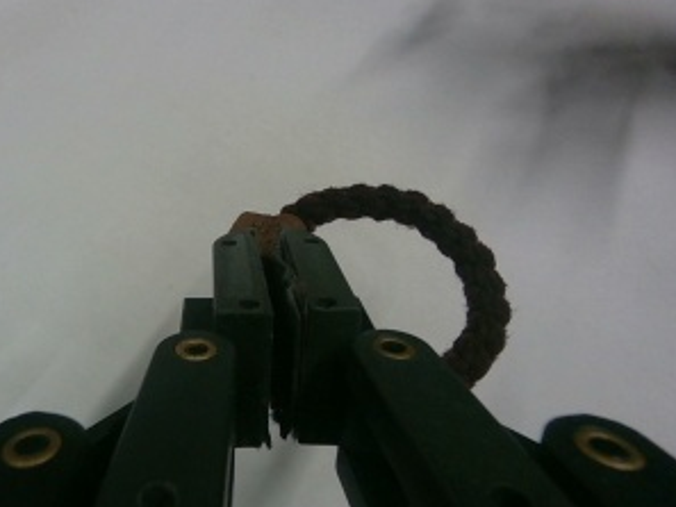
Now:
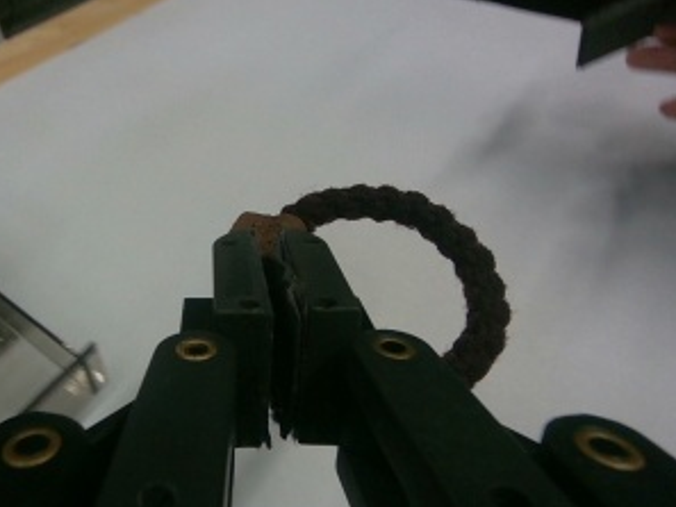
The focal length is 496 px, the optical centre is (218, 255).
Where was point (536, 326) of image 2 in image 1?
hidden
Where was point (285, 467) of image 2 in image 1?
hidden
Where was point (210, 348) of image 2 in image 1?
on the gripper
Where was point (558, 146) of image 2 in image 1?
[488, 34]
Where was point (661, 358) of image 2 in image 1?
[586, 255]
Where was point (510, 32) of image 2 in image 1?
out of view
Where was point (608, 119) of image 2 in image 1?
[543, 4]
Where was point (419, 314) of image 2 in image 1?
hidden
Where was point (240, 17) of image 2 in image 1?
out of view
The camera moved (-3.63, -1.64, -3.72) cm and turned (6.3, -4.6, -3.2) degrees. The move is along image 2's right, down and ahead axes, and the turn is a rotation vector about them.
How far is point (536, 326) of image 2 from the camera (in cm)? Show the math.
Same point in image 1: hidden, so can't triangulate
Depth by eye ≈ 23.3 cm
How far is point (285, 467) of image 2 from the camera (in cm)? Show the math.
Same point in image 1: hidden, so can't triangulate
Depth by eye ≈ 19.4 cm
